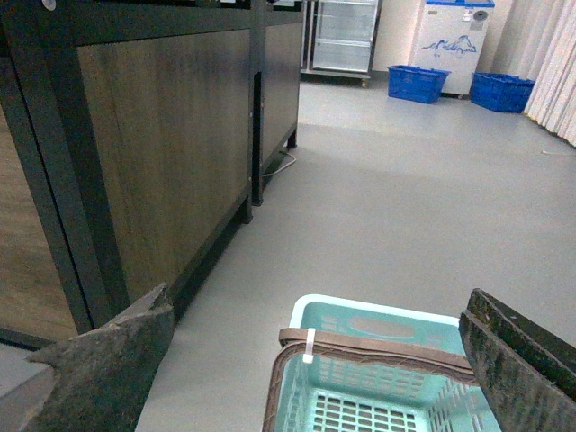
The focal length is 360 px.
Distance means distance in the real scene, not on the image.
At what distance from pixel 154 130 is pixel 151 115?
0.074 feet

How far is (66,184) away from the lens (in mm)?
414

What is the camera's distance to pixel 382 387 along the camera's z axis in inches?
23.95

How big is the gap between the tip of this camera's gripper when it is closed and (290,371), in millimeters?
352

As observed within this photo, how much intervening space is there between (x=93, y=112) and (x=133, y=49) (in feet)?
0.367

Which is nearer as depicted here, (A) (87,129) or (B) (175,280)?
(A) (87,129)

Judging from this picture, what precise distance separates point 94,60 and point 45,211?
19.6cm

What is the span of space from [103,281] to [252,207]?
0.752m

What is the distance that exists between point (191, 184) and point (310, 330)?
421mm

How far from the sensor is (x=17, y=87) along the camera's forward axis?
14.26 inches

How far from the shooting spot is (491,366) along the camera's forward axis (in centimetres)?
8.3

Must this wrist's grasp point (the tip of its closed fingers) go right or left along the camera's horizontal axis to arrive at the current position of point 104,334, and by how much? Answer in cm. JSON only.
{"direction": "left", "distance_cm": 4.6}

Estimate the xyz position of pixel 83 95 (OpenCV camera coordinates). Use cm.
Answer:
(-22.7, -13.9, 39.5)

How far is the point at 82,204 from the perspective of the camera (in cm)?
42.6

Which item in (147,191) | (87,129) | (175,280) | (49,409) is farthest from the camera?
(175,280)

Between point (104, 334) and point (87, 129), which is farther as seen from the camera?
point (87, 129)

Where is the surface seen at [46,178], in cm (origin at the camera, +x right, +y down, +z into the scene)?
(-28.3, -5.0, 41.8)

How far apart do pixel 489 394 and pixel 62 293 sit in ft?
1.925

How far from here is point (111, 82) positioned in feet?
1.421

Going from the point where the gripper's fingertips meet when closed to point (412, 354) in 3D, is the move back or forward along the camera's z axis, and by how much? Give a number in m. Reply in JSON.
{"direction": "forward", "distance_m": 0.269}

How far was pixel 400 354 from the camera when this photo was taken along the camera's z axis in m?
0.371

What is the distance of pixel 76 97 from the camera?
38.6cm

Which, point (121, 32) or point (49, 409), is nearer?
point (49, 409)

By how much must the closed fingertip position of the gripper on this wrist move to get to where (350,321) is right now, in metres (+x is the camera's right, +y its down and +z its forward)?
(0.100, 0.152, 0.518)

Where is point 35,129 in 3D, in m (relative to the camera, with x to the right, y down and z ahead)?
(-0.273, -0.099, 0.385)

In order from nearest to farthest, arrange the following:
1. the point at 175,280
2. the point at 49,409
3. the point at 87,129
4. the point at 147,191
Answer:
the point at 49,409 → the point at 87,129 → the point at 147,191 → the point at 175,280

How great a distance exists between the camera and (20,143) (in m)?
0.400
